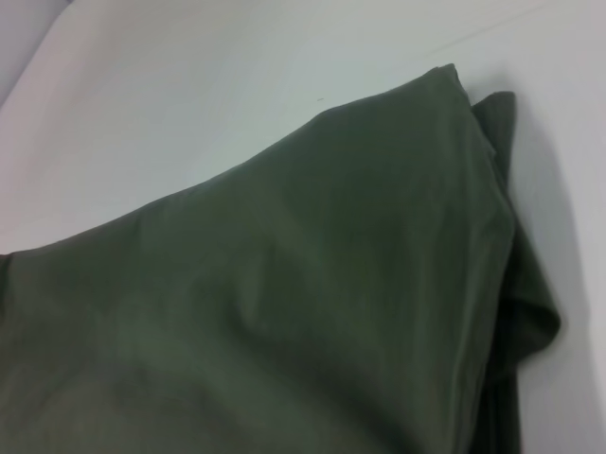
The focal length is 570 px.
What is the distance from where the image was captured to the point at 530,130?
28.5 centimetres

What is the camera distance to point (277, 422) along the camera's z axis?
0.269 metres

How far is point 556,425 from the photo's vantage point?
205 mm

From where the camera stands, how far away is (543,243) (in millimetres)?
246

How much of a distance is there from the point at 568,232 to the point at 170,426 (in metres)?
0.220

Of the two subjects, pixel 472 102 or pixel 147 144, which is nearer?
pixel 472 102

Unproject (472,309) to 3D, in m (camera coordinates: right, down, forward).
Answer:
(0.066, 0.032, 0.230)

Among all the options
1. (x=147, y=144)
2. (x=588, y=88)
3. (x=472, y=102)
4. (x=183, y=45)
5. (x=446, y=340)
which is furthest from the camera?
(x=183, y=45)

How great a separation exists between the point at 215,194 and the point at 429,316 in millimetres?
184

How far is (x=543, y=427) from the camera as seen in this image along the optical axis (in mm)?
207

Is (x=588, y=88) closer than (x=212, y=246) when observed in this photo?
Yes

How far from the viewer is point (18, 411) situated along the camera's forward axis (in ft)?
1.315

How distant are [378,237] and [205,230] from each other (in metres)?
0.144

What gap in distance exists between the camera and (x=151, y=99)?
0.612 meters

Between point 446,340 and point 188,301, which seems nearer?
point 446,340

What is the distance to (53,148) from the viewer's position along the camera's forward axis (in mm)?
712

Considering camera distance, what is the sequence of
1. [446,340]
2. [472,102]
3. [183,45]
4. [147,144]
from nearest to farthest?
[446,340], [472,102], [147,144], [183,45]

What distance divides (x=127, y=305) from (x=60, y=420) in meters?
0.083

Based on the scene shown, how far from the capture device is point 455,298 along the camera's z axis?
23.8 centimetres

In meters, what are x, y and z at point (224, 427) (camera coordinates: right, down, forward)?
(-0.042, 0.099, 0.288)

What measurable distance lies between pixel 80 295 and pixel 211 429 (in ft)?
0.703

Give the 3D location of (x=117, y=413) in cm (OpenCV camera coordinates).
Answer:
(-11.0, 10.7, 33.5)

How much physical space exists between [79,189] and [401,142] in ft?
1.360
